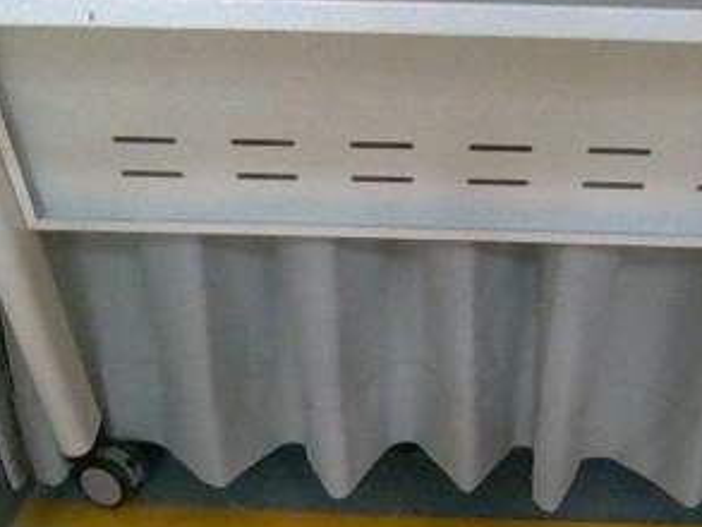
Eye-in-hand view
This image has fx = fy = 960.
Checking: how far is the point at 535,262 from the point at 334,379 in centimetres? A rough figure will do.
21
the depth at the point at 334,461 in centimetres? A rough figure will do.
91
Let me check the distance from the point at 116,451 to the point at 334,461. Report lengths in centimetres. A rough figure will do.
22
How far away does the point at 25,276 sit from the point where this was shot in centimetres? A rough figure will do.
80
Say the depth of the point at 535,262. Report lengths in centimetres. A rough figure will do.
85
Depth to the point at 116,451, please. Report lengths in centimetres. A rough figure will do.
94
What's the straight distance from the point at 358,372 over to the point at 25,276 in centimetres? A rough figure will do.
30
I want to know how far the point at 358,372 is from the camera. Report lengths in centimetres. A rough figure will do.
89
